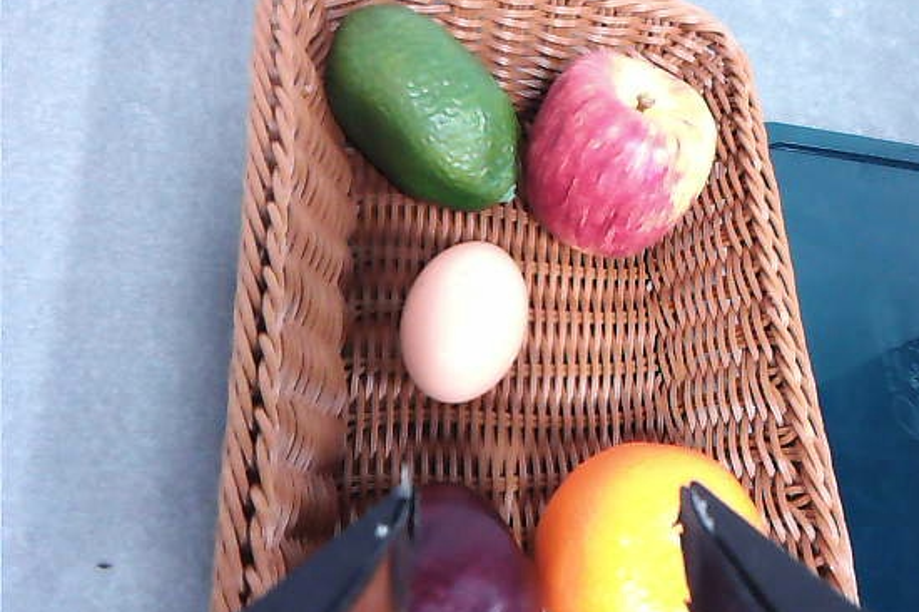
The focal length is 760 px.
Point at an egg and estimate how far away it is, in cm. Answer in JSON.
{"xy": [463, 321], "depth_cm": 25.6}
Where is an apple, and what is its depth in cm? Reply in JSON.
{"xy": [619, 153], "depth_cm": 27.0}
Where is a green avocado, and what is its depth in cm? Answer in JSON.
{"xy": [421, 107], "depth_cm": 26.8}
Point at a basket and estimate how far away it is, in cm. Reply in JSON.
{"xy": [303, 310], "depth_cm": 24.1}
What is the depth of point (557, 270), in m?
0.323
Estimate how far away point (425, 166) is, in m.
0.277
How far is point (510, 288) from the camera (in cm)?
26.9
